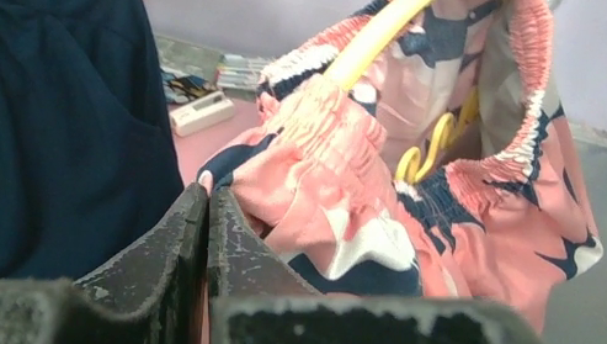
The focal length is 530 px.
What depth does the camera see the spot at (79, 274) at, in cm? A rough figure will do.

43 cm

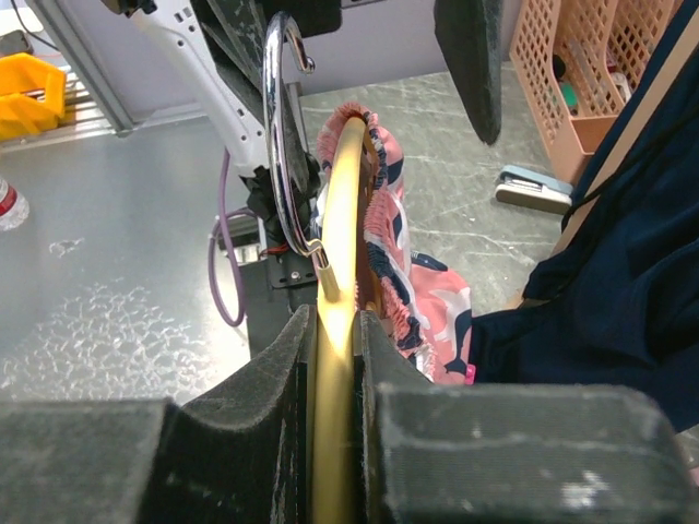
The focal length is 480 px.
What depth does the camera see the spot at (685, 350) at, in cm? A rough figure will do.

25 cm

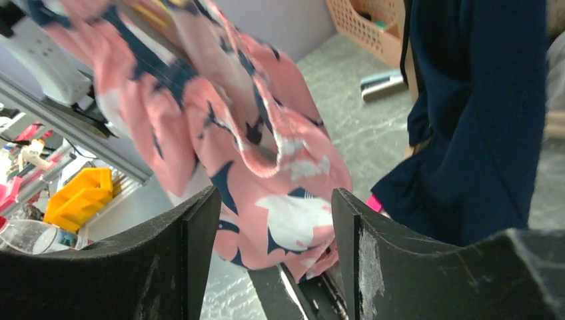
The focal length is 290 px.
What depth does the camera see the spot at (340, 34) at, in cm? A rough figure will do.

79 cm

